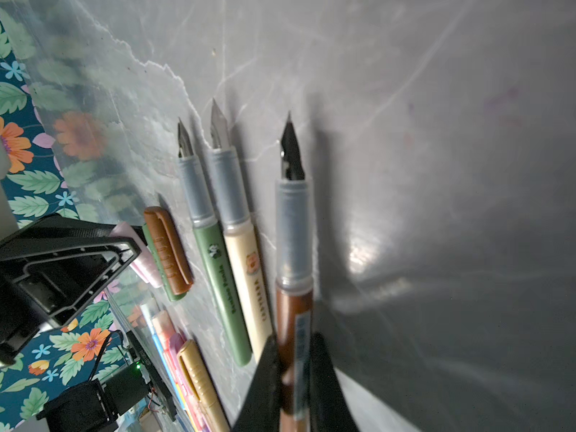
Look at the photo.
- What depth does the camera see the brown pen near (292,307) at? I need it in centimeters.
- 7.4 cm, roughly.
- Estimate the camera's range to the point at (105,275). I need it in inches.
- Close to 7.6 in.
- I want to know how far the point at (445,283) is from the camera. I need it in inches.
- Roughly 2.3 in from the viewpoint.
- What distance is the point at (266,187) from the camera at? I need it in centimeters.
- Maybe 8.9 cm.
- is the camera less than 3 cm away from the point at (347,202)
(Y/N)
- N.
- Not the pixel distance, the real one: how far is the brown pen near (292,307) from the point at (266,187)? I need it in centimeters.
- approx 4.0 cm
